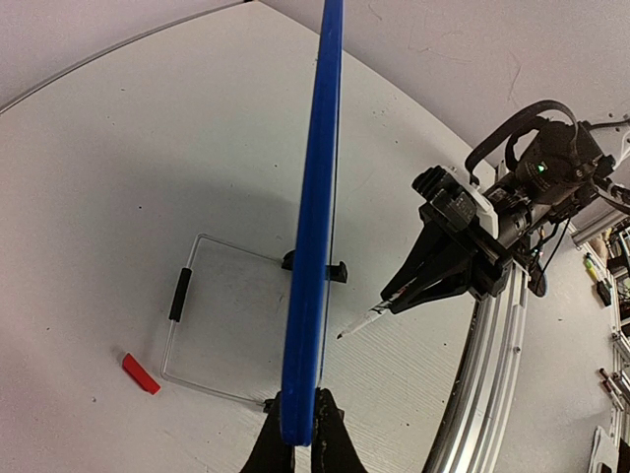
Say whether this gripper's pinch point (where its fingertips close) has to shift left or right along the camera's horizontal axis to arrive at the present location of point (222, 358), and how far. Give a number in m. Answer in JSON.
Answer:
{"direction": "left", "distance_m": 0.080}

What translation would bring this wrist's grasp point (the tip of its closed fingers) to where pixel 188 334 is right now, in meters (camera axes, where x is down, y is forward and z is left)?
(0.047, 0.201, 0.112)

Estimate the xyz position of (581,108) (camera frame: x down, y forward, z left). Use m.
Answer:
(-0.263, 0.523, -0.595)

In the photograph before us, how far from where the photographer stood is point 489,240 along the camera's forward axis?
9.69 inches

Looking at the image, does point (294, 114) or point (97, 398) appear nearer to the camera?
point (97, 398)

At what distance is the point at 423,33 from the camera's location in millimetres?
607

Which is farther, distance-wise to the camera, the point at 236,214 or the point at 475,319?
the point at 475,319

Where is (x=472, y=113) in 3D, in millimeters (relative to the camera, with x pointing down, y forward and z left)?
(-265, 667, -376)

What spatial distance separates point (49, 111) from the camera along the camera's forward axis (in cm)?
34.4

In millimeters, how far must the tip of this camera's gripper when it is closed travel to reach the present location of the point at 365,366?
277

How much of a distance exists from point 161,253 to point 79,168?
0.154m

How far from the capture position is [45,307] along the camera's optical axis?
248 mm

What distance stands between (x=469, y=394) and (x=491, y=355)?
77mm

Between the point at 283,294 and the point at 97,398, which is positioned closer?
the point at 97,398

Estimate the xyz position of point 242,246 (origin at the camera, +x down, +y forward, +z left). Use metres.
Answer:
(0.018, 0.362, 0.070)

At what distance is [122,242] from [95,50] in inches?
15.20

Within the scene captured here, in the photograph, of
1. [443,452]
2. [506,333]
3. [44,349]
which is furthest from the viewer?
[506,333]

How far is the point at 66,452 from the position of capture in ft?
0.639

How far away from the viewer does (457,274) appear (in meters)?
0.278

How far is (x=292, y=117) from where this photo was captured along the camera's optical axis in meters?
0.500

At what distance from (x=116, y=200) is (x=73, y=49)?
31.4cm

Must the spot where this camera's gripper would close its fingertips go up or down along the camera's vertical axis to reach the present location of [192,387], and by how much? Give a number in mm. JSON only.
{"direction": "down", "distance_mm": 91}

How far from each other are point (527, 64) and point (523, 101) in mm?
83

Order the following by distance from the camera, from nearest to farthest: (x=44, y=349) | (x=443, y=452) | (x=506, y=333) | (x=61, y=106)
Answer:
(x=44, y=349) → (x=443, y=452) → (x=61, y=106) → (x=506, y=333)

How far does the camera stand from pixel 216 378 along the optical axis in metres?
0.283

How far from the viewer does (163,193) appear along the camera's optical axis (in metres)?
0.356

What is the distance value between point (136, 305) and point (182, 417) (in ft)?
0.371
